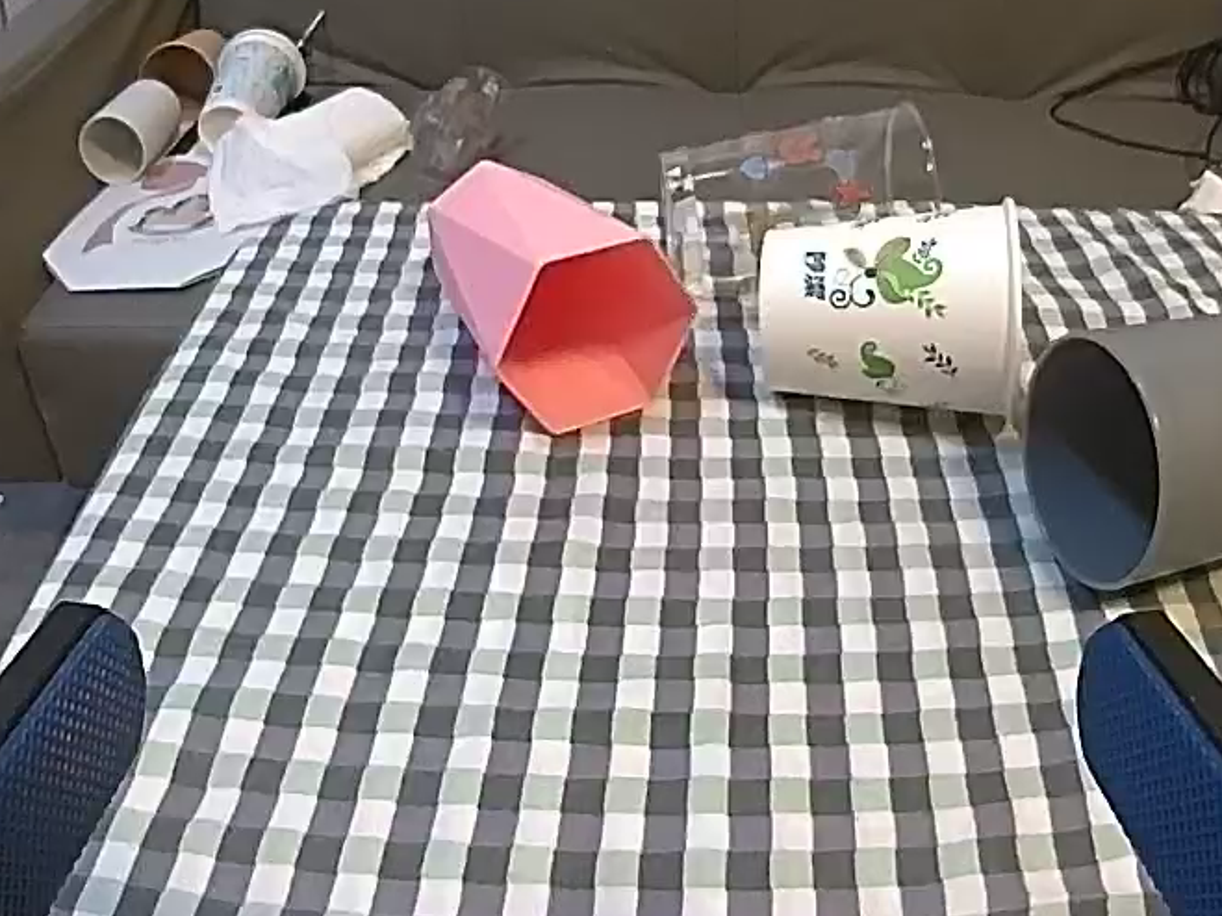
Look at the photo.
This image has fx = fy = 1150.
Input: Were the photo reflected across its vertical midline, where would the white paper cup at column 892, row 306 end up, left or right?
(A) left
(B) right
Output: (A)
Input: With the camera turning leftward, would whatever is at the centre of the current view leave the shot later or earlier than the white paper cup?
(A) earlier
(B) later
Output: (B)
